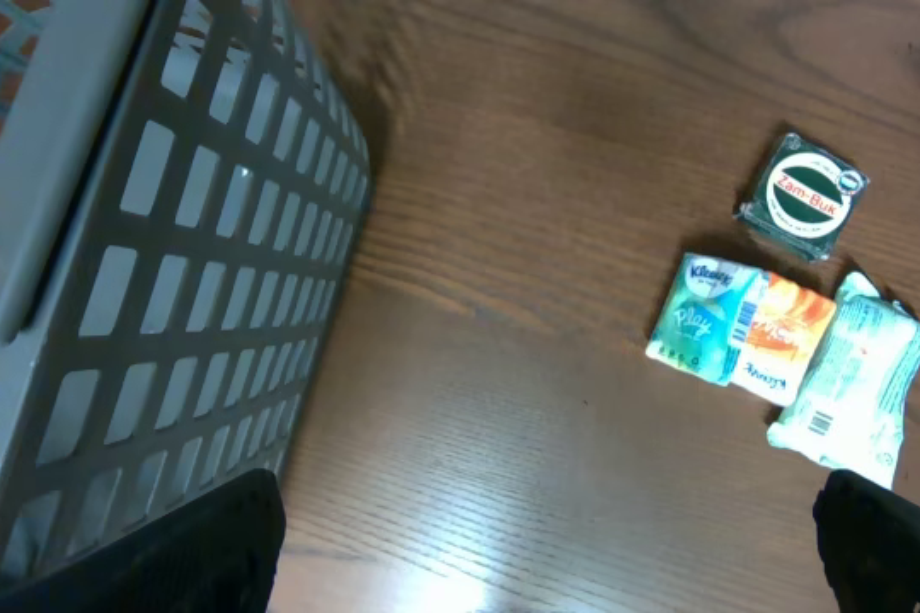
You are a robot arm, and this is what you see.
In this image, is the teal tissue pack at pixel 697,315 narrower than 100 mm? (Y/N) Y
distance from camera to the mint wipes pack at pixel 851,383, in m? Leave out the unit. 0.349
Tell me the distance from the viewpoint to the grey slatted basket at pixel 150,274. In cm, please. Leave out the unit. 17.0
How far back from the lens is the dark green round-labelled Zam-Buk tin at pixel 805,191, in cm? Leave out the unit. 35.9
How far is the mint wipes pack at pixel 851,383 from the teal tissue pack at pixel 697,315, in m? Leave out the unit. 0.109
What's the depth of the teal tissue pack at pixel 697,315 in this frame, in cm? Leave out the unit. 34.3
